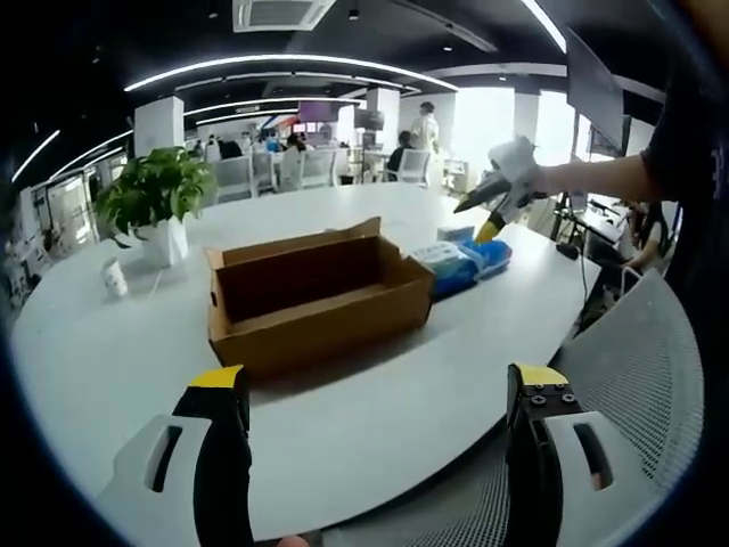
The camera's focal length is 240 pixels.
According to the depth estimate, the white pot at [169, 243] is 44 centimetres from the camera.
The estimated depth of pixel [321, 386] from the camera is 26 centimetres.
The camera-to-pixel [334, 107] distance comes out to 294 centimetres.
